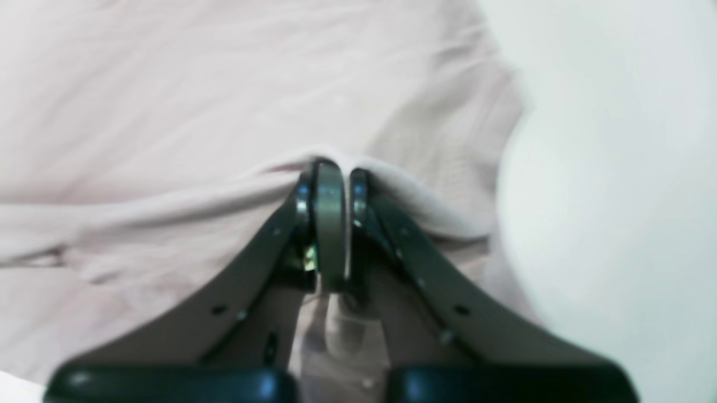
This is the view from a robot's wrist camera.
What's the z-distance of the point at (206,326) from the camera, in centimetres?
5.4cm

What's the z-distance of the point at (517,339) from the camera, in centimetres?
5.2cm

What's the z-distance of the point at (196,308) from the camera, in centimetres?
5.9cm

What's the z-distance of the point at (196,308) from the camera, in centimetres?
5.9cm

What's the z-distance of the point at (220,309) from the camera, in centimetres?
5.9cm

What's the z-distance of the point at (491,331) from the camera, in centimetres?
5.4cm

